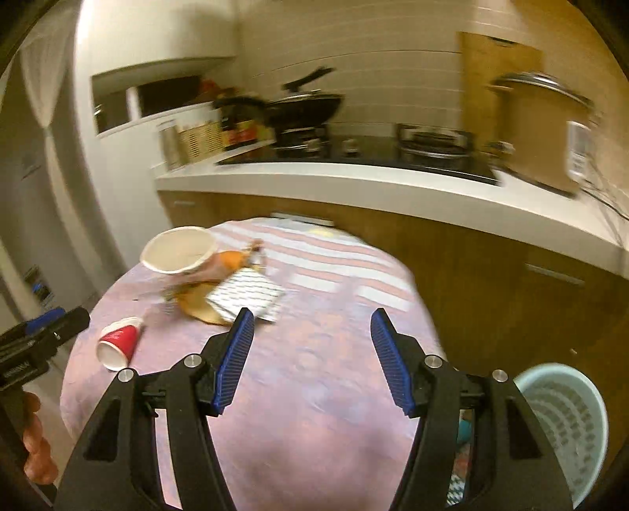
more distant: the spot at [380, 205] or the spot at [291, 218]: the spot at [291, 218]
true distance the spot at [312, 421] to the spot at [207, 145]: 1.003 meters
the spot at [471, 319] z distance from camera: 0.398 meters
camera depth of the spot at [312, 421]: 0.183 meters
estimated 3D distance, the spot at [471, 319] to the spot at [484, 98]: 0.678 meters
front-most of the spot at [207, 145], the spot at [136, 365]: the spot at [136, 365]
spatial distance the spot at [380, 205] to the spot at [136, 365]: 0.433 meters
